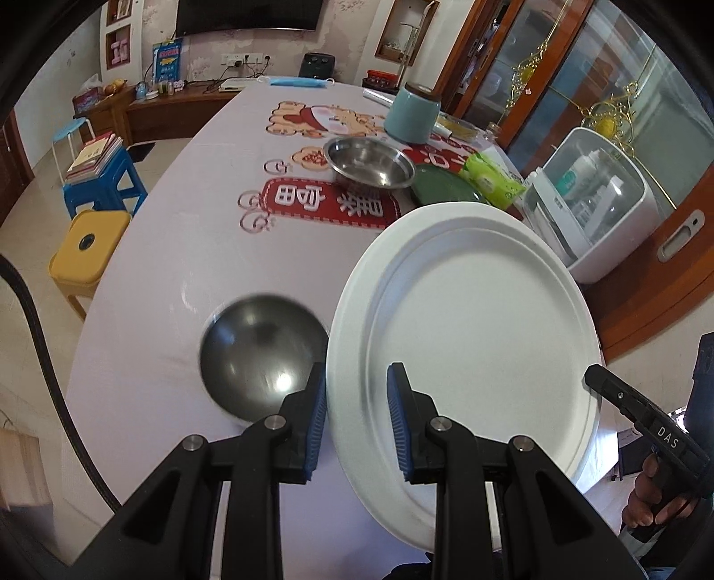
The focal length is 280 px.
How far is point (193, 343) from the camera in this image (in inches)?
9.40

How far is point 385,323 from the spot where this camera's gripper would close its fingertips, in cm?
3.0

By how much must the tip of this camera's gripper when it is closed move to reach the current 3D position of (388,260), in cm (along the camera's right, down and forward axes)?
(1.6, -5.5, 0.2)

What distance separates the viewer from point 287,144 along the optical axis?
43.8 cm

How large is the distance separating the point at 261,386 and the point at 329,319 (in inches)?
4.09

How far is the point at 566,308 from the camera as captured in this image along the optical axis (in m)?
0.168

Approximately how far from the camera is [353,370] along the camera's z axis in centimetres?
11.6

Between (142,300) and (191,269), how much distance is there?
71mm

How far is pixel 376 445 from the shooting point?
4.34 inches

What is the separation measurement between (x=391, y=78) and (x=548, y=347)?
187.0 centimetres

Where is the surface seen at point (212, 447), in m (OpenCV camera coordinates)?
(-0.046, 0.046, 0.070)

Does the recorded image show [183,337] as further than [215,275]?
No

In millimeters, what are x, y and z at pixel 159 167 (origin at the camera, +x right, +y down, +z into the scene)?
(-1301, -899, 1313)

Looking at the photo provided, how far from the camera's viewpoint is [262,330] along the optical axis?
0.228 m

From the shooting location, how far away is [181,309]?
0.824ft

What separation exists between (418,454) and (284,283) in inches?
10.13

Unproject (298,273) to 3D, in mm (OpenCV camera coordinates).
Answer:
(-66, -33, 309)

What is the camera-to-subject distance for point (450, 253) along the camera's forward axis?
15.6 centimetres

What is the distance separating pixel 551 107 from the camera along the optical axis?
53.2 cm

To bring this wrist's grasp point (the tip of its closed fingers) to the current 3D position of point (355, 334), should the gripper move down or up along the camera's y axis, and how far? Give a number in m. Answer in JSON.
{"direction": "up", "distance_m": 0.021}

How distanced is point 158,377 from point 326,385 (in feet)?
0.685

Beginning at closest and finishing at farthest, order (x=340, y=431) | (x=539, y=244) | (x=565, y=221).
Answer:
(x=340, y=431) → (x=539, y=244) → (x=565, y=221)

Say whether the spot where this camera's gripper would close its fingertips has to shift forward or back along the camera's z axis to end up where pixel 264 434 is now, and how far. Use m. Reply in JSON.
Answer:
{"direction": "back", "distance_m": 0.058}

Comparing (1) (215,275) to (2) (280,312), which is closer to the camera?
(2) (280,312)

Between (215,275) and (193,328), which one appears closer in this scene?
(193,328)

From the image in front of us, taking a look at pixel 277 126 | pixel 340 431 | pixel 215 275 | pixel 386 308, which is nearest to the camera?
pixel 340 431

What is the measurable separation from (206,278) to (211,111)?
189.1cm
